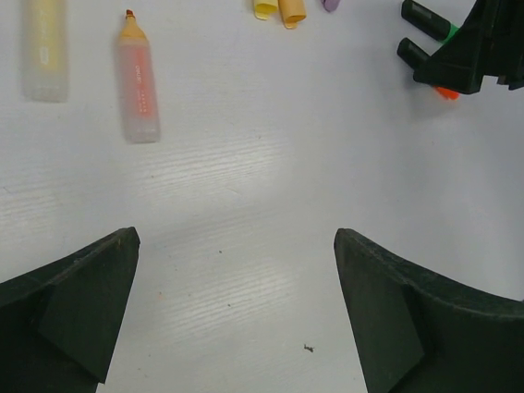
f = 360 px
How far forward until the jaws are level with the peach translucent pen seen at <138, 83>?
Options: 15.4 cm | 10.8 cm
15.4 cm
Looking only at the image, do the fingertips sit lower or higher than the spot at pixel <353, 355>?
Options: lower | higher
higher
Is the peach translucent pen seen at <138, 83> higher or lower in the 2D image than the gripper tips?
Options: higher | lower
higher
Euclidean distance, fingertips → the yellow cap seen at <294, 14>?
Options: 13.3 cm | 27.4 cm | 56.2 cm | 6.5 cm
27.4 cm
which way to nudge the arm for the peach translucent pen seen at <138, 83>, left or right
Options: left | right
left
